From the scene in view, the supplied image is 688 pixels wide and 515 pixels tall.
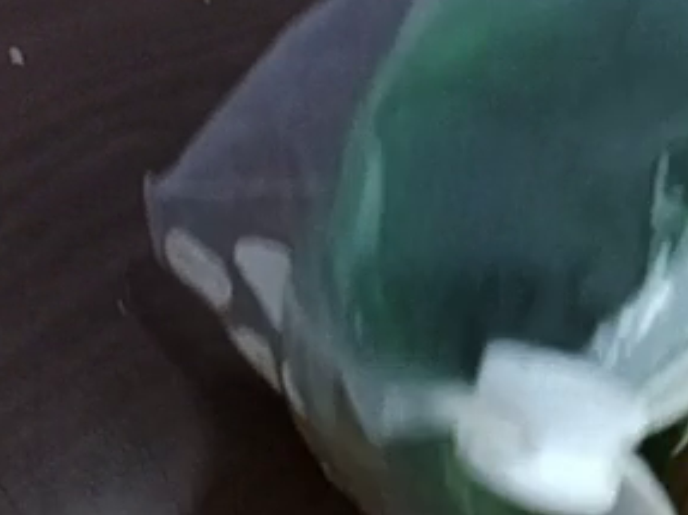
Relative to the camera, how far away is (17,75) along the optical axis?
341 millimetres

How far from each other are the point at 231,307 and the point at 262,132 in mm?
88

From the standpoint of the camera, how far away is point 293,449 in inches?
11.32

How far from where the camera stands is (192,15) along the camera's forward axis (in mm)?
393

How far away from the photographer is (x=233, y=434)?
0.933ft

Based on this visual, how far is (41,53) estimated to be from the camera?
351mm

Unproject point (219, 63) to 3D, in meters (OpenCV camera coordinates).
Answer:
(-0.062, -0.093, 0.381)

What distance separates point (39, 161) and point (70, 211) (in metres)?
0.03

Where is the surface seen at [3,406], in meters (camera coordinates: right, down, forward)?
(-0.120, 0.050, 0.264)

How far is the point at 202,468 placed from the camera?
0.899 ft

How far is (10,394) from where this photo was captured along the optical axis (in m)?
0.27

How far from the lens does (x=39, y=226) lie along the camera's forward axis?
30.5 cm

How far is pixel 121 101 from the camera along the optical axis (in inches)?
13.81

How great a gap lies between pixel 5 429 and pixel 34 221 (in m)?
0.09

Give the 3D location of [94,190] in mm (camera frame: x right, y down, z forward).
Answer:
(-103, -27, 321)
